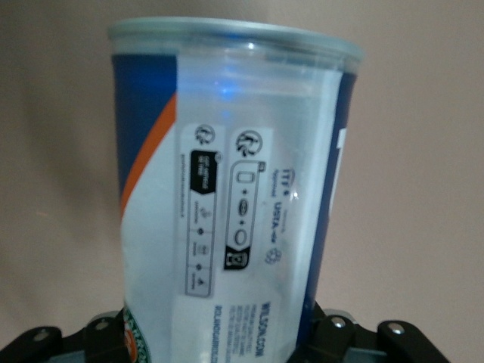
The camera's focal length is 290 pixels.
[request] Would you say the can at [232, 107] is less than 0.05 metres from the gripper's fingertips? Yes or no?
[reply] no
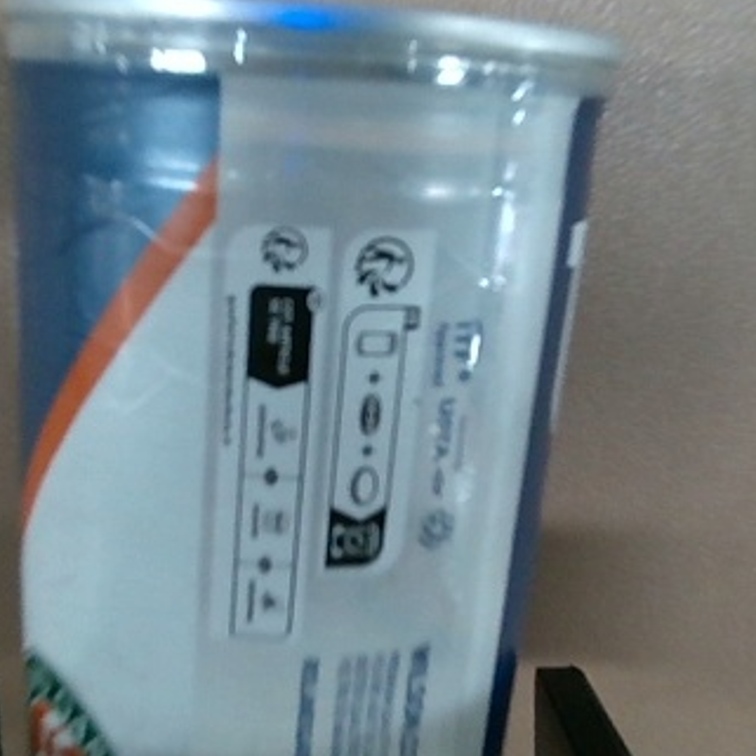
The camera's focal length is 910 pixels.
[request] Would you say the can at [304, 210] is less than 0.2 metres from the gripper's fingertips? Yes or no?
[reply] yes
